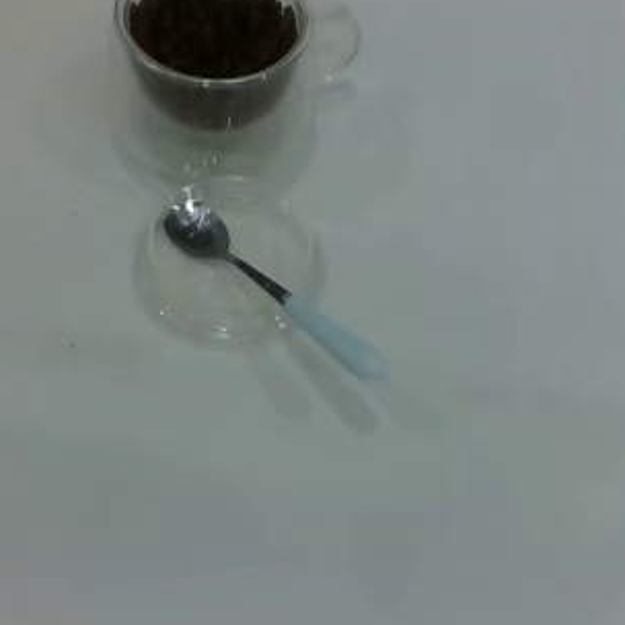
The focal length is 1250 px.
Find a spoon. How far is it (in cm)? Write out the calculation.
Location: (194, 225)
Endpoints: (170, 207), (368, 377)
Size in the image = sqrt((368 - 170)**2 + (377 - 207)**2) = 261 px
True size ~ 12.5 cm
Distance from the camera = focal length * true size / size in the image = 1250 * 12.5 / 261 = 59.9 cm
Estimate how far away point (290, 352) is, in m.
0.549
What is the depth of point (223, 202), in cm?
59.1
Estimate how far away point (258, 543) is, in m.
0.499
